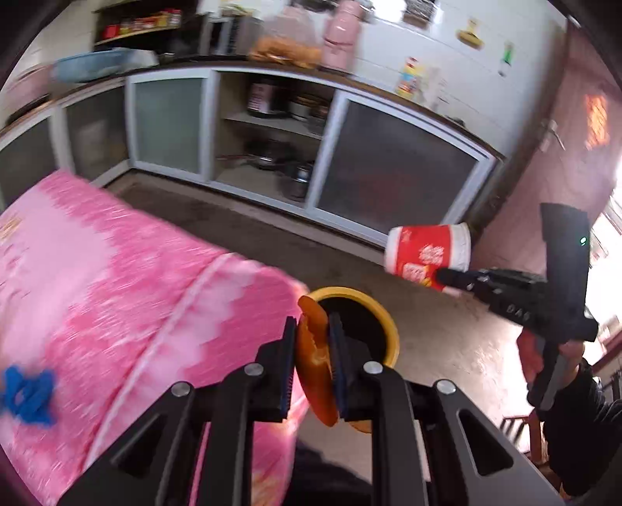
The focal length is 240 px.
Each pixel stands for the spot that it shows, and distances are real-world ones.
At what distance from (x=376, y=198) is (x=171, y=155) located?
3.427 ft

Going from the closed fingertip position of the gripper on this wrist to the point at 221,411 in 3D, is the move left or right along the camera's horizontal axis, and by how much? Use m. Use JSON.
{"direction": "left", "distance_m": 0.025}

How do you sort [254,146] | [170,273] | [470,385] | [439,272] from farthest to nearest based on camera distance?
1. [254,146]
2. [470,385]
3. [170,273]
4. [439,272]

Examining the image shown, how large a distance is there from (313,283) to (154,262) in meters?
0.781

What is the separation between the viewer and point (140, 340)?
175mm

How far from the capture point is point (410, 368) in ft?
2.670

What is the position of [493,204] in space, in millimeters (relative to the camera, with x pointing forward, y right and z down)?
(1015, 1017, -338)

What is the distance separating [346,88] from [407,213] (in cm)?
55.5

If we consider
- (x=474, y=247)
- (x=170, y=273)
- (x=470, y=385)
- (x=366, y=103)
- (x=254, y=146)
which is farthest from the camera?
(x=254, y=146)

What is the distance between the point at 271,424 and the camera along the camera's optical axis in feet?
0.534

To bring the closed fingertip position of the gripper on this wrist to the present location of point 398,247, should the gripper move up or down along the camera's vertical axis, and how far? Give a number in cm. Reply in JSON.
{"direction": "up", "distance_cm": 5.2}

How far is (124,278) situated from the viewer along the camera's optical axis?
21.3 cm

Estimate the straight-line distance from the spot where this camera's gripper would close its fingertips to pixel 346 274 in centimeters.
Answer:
94.6

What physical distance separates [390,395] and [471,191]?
95.5cm

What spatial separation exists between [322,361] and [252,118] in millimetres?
1210

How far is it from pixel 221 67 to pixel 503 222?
1496 mm

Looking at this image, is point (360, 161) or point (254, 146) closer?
point (360, 161)

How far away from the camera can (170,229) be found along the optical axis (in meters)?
0.290

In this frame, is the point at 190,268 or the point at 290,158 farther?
the point at 290,158

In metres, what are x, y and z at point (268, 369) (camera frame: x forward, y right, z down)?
(0.080, -0.016, 0.038)

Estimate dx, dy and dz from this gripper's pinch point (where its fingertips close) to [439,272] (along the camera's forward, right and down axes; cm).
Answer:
(7.4, 12.2, -2.7)

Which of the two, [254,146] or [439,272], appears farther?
[254,146]

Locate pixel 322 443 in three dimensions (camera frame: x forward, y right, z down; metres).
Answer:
(0.577, 0.034, 0.541)

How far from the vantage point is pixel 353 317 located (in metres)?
0.679

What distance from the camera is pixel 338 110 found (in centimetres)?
71.4

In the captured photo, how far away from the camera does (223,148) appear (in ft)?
3.431

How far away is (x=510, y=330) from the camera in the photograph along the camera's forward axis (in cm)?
107.1
